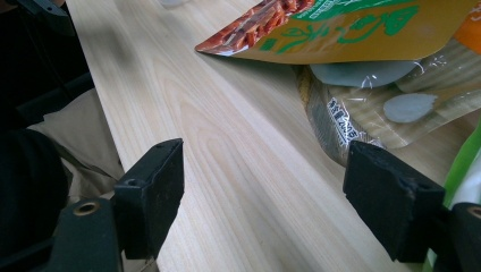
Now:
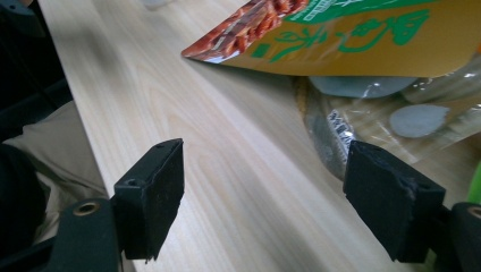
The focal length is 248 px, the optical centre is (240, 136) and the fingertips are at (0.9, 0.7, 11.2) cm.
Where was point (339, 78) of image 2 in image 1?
[339, 68]
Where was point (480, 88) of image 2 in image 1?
[467, 79]
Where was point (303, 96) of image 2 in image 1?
[306, 88]
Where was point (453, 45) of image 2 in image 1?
[434, 33]
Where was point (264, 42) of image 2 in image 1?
[272, 37]
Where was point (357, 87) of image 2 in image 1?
[355, 78]
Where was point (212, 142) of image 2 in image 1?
[220, 127]
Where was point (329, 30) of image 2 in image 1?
[330, 26]
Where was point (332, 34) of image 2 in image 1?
[333, 29]
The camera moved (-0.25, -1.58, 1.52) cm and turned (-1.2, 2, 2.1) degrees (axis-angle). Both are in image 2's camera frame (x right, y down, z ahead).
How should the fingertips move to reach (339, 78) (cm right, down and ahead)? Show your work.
Match in image 1: (339, 68)
Lens distortion: small
Corrected for the turn = (339, 68) rotated by (1.2, -2, -2.1) degrees = (327, 60)
Shift in y = 60 - 78 = -18 px
Pixels from centre = 60 - 136 = -76 px
Depth = (focal length * move down - pixels from centre * move ahead) / shift = (248 * (-1.58) - (-76) * 1.52) / (-18) = (-391.84 - (-115.52)) / (-18) = -276.32 / (-18) = 15.4 cm
Right of the camera = (x - centre x) * depth / focal length = (339 - 240) * 15.4 / 248 = 6.1 cm
Down from the camera = (y - centre y) * depth / focal length = (78 - 136) * 15.4 / 248 = -3.6 cm
Offset = (right, down, depth) - fingertips = (6.1, -3.6, 15.4) - (0.9, 0.7, 11.2) = (5.2, -4.3, 4.2) cm
If I closed now, would that point be between the fingertips? no
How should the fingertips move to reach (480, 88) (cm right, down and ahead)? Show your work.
Match in image 1: (467, 79)
Lens distortion: small
Corrected for the turn = (467, 79) rotated by (1.2, -2, -2.1) degrees = (450, 67)
Shift in x = 450 - 480 = -30 px
Pixels from centre = 450 - 240 = 210 px
Depth = (focal length * move right - pixels from centre * move ahead) / shift = (248 * (-0.25) - 210 * 1.52) / (-30) = (-62 - 319.2) / (-30) = -381.2 / (-30) = 12.7 cm
Right of the camera = (x - centre x) * depth / focal length = (480 - 240) * 12.7 / 248 = 12.3 cm
Down from the camera = (y - centre y) * depth / focal length = (88 - 136) * 12.7 / 248 = -2.5 cm
Offset = (right, down, depth) - fingertips = (12.3, -2.5, 12.7) - (0.9, 0.7, 11.2) = (11.4, -3.2, 1.5) cm
If I closed now, would that point be between the fingertips? no
